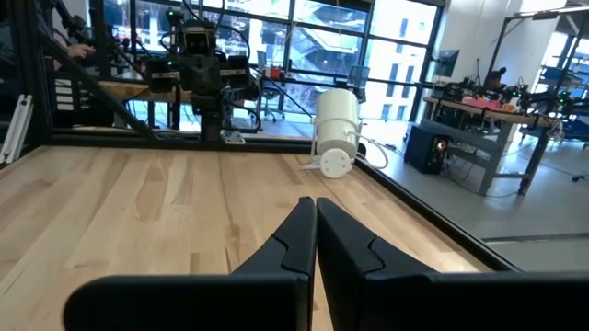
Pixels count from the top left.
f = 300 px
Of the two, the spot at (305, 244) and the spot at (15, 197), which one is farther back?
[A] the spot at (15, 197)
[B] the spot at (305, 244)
[A]
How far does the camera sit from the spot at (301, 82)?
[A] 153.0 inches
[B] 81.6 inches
[A]
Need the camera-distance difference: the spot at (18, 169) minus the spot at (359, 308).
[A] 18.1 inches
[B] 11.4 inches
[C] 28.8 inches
[A]
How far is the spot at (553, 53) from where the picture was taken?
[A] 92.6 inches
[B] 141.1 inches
[B]
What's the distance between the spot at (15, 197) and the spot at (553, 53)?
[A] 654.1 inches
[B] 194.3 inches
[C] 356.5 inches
[B]
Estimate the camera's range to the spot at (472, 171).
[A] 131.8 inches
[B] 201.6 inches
[A]
